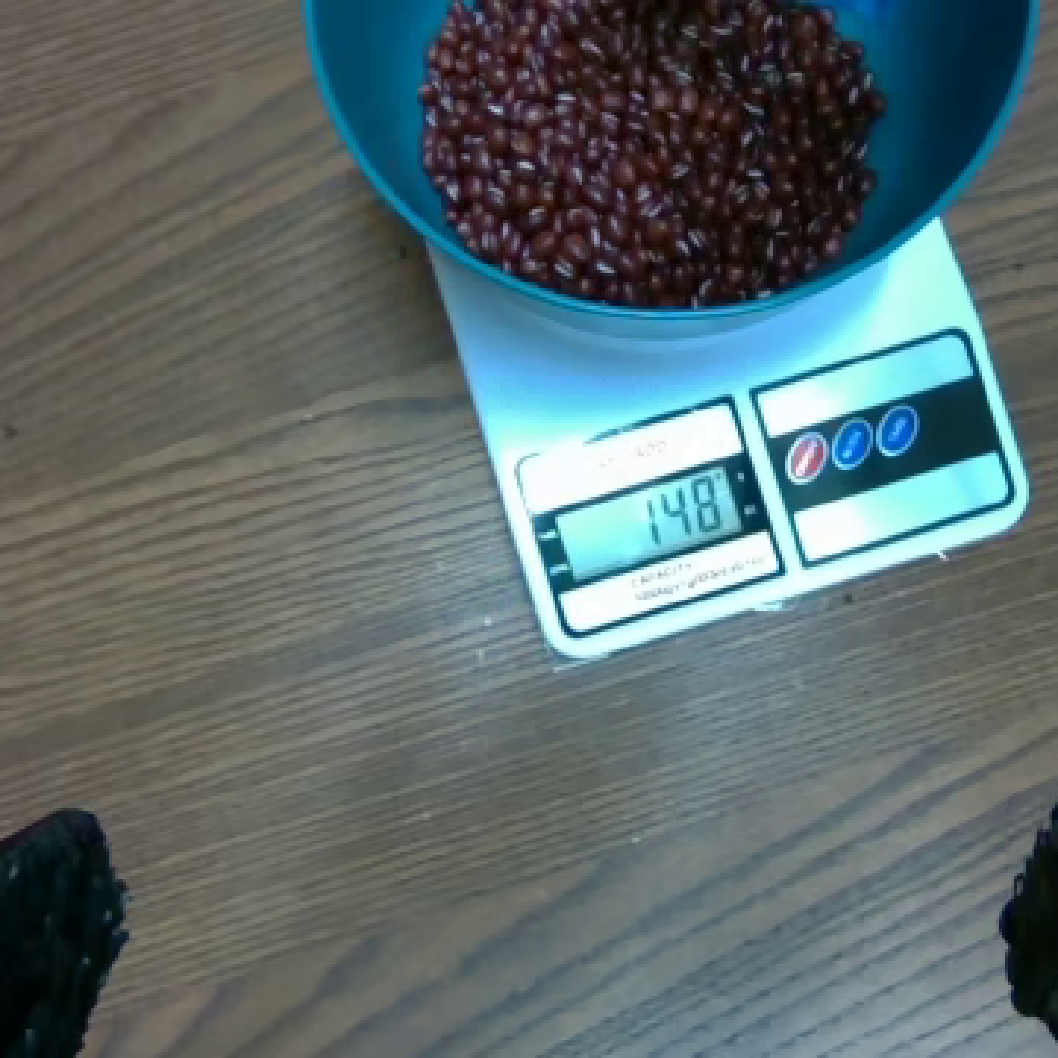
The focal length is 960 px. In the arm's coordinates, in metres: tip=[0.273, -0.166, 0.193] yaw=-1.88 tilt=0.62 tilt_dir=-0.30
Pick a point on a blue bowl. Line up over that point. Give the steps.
Blue bowl: at (950, 45)
Where the gripper would land: (581, 746)
Offset right in the image ≈ 0.090 m
Offset up in the image ≈ 0.176 m
Image right, in the arm's axes = (cos(yaw), sin(yaw)) = (cos(-1.88), sin(-1.88)) = (-0.304, -0.953)
Image up, in the arm's axes = (-sin(yaw), cos(yaw)) = (0.953, -0.304)
Move = offset right × image right + offset up × image up = 0.090 × (-0.304, -0.953) + 0.176 × (0.953, -0.304) = (0.140, -0.139) m
Target = tip + move = (0.273, -0.166) + (0.140, -0.139) = (0.413, -0.305) m
Length of the move = √(0.140² + (-0.139)²) = 0.197 m
Lined up before the move (within 0.02 m)? 0.197 ≥ 0.02, so no
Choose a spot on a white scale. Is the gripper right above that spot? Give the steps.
White scale: at (742, 465)
Where the gripper would land: (581, 746)
Offset right in the image ≈ 0.047 m
Offset up in the image ≈ 0.083 m
Image right, in the arm's axes = (cos(yaw), sin(yaw)) = (cos(-1.88), sin(-1.88)) = (-0.304, -0.953)
Image up, in the arm's axes = (-sin(yaw), cos(yaw)) = (0.953, -0.304)
Move = offset right × image right + offset up × image up = 0.047 × (-0.304, -0.953) + 0.083 × (0.953, -0.304) = (0.065, -0.070) m
Target = tip + move = (0.273, -0.166) + (0.065, -0.070) = (0.338, -0.236) m
Length of the move = √(0.065² + (-0.070)²) = 0.096 m
Lined up (within 0.02 m)? 0.096 ≥ 0.02, so no
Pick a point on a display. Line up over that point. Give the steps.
Display: at (671, 515)
Where the gripper would land: (581, 746)
Offset right in the image ≈ 0.026 m
Offset up in the image ≈ 0.068 m
Image right, in the arm's axes = (cos(yaw), sin(yaw)) = (cos(-1.88), sin(-1.88)) = (-0.304, -0.953)
Image up, in the arm's axes = (-sin(yaw), cos(yaw)) = (0.953, -0.304)
Move = offset right × image right + offset up × image up = 0.026 × (-0.304, -0.953) + 0.068 × (0.953, -0.304) = (0.057, -0.045) m
Target = tip + move = (0.273, -0.166) + (0.057, -0.045) = (0.330, -0.211) m
Length of the move = √(0.057² + (-0.045)²) = 0.073 m
Lined up before the move (within 0.02 m)? 0.073 ≥ 0.02, so no
